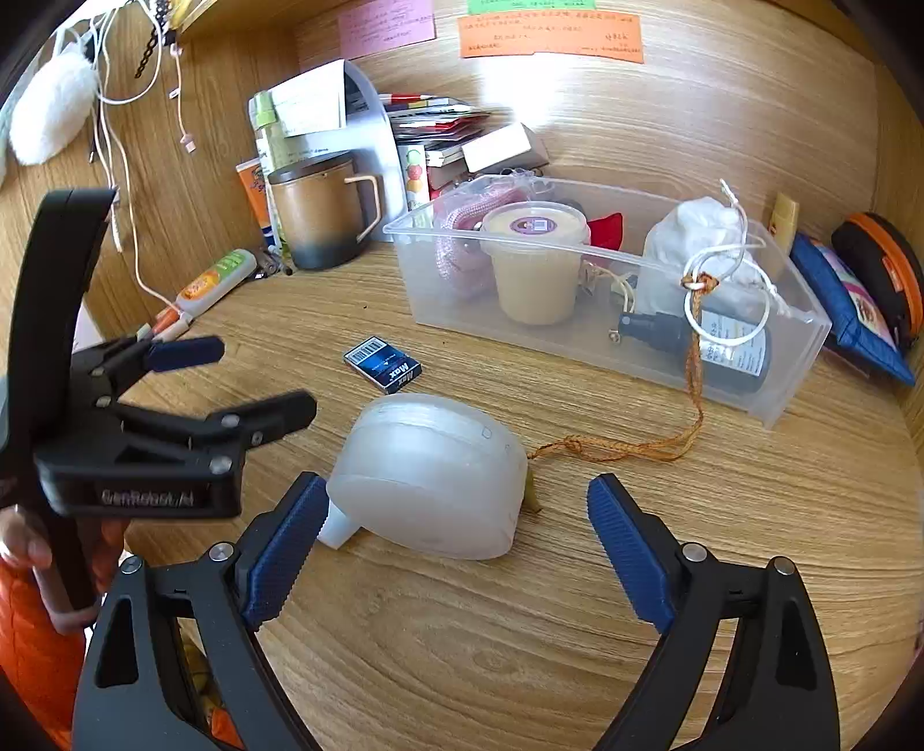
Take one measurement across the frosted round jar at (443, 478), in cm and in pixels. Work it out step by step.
Physical span ≈ 5.8 cm
Opposite edges: (345, 442), (520, 506)
Span in pixels = √((520 − 345)² + (506 − 442)²) = 186 px
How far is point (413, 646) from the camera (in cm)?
10.5
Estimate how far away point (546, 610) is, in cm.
11.1
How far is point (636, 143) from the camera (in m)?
0.288
